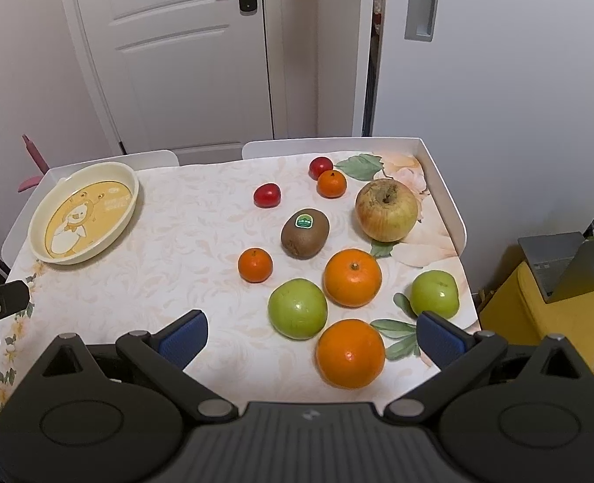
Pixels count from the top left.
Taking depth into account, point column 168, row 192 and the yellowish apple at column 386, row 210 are three hundred twelve millimetres apart.
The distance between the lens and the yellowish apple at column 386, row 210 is three hundred forty-two millimetres.
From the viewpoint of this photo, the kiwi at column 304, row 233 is three hundred fifty-two millimetres away.
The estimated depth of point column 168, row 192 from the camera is four hundred fifty-five millimetres.
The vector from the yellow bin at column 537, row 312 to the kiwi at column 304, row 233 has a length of six hundred ninety millimetres.
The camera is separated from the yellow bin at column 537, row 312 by six hundred forty-five millimetres.
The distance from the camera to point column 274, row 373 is two hundred eighty-nine millimetres.
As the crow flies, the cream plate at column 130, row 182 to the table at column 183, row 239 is one hundred forty-nine millimetres.
